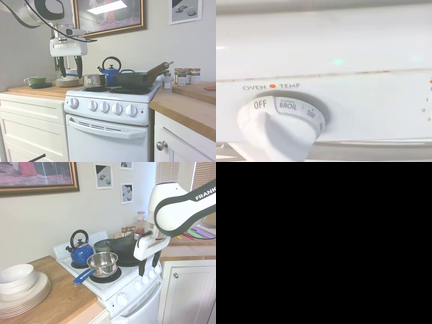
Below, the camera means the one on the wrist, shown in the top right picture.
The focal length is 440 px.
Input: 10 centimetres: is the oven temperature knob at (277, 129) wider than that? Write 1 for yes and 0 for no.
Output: 0
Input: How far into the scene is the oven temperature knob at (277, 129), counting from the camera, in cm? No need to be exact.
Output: 29
